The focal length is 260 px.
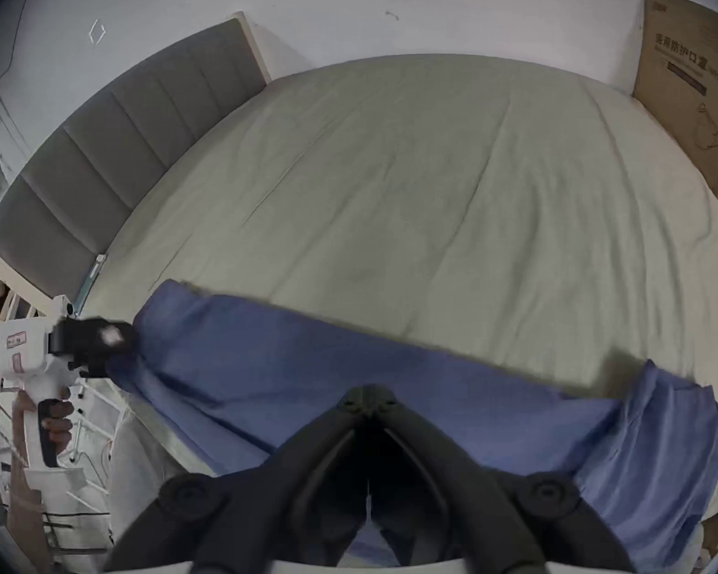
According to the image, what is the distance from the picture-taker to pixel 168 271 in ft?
1.030

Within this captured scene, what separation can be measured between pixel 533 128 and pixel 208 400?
558mm

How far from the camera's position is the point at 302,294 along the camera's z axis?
23.9 centimetres

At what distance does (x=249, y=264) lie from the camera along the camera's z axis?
0.906ft

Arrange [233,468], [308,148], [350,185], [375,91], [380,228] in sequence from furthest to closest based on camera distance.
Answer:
[375,91] > [308,148] > [350,185] > [380,228] > [233,468]

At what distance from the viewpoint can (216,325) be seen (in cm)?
23.4

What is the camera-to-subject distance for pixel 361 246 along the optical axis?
25.1cm

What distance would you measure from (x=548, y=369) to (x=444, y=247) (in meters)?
0.139

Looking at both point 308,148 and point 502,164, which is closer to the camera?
point 502,164

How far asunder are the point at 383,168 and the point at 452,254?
158 millimetres

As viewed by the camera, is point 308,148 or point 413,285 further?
point 308,148

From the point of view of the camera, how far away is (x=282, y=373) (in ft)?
0.643

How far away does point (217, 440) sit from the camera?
0.171m

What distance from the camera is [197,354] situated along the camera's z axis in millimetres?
222

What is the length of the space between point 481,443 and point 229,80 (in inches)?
45.23

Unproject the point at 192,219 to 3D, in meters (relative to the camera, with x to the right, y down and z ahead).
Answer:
(-0.277, -0.109, 0.364)

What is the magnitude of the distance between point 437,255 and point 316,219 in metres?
0.142

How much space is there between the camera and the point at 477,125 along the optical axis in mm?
324

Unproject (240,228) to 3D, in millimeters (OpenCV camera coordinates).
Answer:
(-156, -76, 313)

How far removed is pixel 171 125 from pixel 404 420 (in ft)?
2.997

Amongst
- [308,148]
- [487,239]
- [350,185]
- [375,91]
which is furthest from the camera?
[375,91]

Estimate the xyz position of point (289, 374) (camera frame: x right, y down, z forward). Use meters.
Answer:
(-0.055, 0.069, 0.194)
